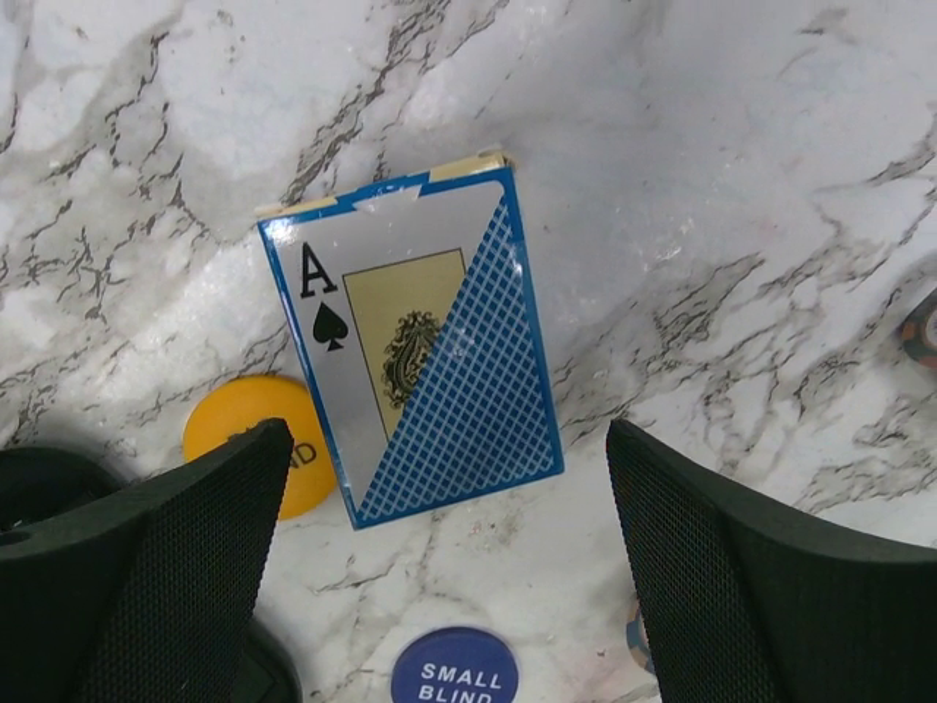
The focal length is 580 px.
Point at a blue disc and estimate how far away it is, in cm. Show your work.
Location: (457, 665)
Endpoints: (396, 664), (516, 664)
Apparent span = 516 − 396 = 120 px
Physical span ≈ 4.5 cm
Depth = focal length × physical span / apparent span = 580 × 4.5 / 120 = 21.8 cm
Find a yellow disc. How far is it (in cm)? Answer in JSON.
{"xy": [236, 406], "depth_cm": 17.4}
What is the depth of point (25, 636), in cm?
6.2
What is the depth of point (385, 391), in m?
0.156
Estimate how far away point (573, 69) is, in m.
0.159
